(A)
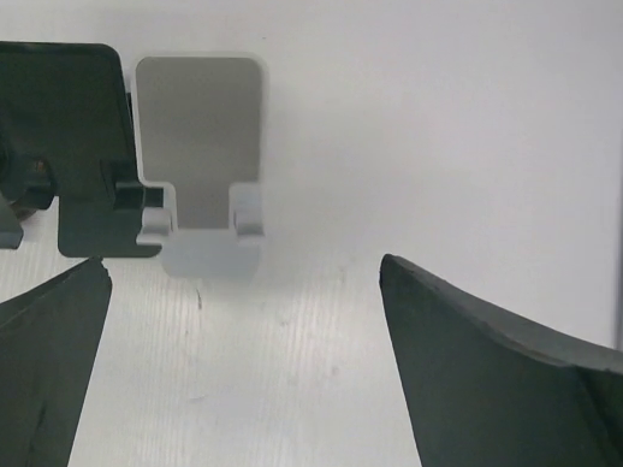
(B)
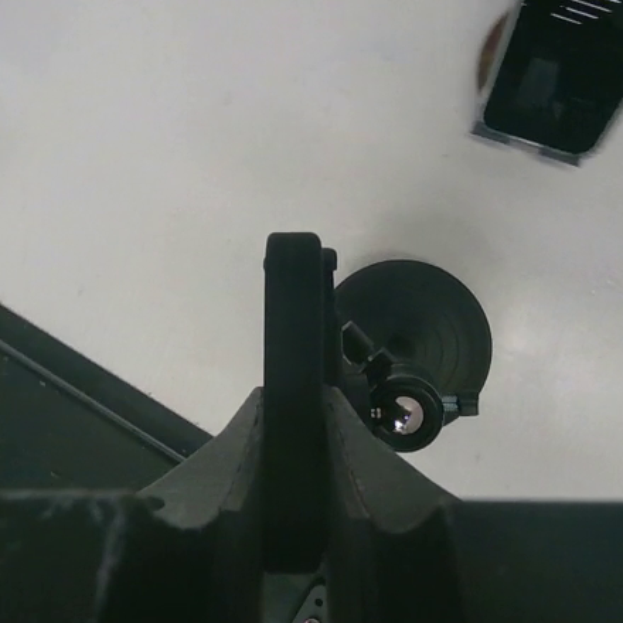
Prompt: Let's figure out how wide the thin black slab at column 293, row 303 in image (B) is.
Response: 1.2 cm.

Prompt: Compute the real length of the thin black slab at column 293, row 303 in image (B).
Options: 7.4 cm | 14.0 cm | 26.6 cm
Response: 7.4 cm

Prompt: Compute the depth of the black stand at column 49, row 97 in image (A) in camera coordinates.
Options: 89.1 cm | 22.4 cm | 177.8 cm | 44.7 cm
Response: 22.4 cm

